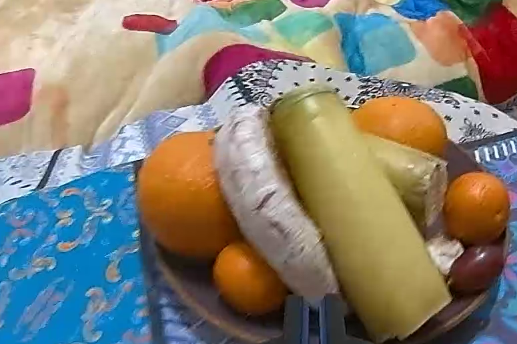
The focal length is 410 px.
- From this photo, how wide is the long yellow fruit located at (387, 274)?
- roughly 3.3 centimeters
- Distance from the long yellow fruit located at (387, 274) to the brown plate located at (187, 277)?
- roughly 9.3 centimeters
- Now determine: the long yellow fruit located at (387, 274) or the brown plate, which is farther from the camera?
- the brown plate
